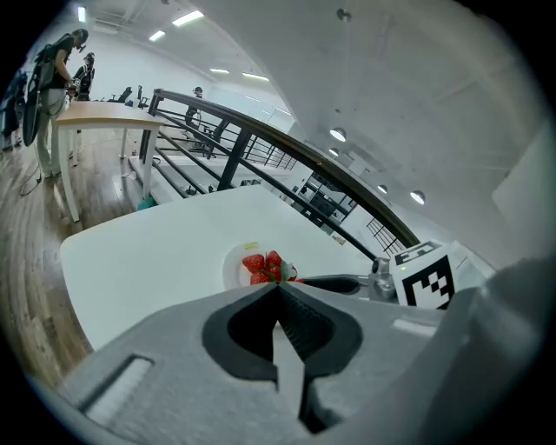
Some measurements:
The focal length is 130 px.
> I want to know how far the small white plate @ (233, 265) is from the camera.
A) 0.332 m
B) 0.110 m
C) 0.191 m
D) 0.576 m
C
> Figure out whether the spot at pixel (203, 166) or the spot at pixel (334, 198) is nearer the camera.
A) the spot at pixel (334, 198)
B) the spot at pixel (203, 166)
B
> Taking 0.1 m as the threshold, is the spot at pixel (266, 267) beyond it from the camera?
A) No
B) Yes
B
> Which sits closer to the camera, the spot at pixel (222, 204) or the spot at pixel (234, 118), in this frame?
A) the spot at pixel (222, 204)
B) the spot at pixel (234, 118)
A
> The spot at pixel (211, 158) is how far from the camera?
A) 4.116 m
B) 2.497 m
B
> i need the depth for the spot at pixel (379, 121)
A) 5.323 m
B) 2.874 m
B
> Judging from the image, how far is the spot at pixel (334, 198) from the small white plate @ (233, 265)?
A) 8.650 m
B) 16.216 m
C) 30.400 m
A
